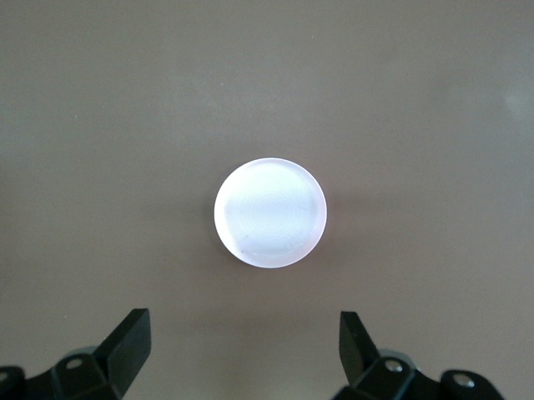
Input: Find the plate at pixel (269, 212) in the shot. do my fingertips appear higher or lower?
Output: lower
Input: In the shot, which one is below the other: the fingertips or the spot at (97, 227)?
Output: the fingertips
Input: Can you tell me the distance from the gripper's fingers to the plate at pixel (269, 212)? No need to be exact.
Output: roughly 38 cm
